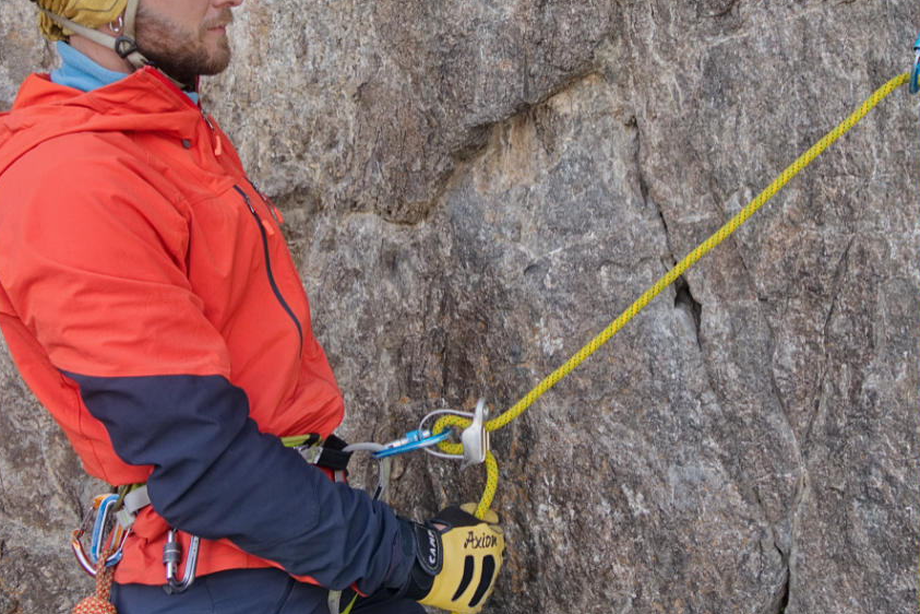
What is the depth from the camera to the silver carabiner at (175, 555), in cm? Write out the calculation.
Edge pixels: (177, 532), (168, 591)
True size parallel to the image plane ≈ 15.0 cm
Apparent size = √((177 − 168)² + (591 − 532)²) = 60 px
Focal length ≈ 910 px
Distance from the camera = focal length × true size ÷ apparent size = 910 × 15.0 ÷ 60 = 227.5 cm
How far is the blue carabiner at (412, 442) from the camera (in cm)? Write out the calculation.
Edge pixels: (373, 453), (452, 434)
True size parallel to the image plane ≈ 25.3 cm
Apparent size = √((452 − 373)² + (453 − 434)²) = 81 px
Distance from the camera = focal length × true size ÷ apparent size = 910 × 25.3 ÷ 81 = 284.2 cm
